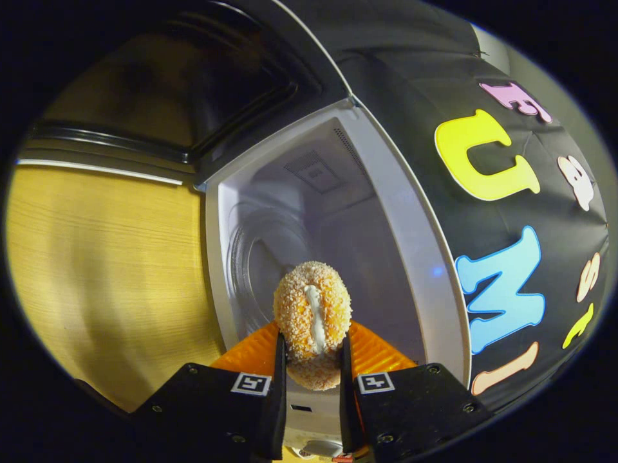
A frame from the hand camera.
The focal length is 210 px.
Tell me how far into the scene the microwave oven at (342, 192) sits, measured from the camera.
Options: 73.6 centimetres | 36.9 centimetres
36.9 centimetres
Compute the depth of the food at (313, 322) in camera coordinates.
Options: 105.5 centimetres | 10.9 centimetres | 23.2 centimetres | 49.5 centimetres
10.9 centimetres
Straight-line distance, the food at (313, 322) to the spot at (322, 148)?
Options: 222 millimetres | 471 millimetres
222 millimetres
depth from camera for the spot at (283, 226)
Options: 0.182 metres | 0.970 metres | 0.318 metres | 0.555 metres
0.318 metres
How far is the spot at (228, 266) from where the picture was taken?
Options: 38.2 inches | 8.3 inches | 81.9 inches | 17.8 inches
8.3 inches
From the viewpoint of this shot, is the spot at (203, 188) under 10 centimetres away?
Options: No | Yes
No
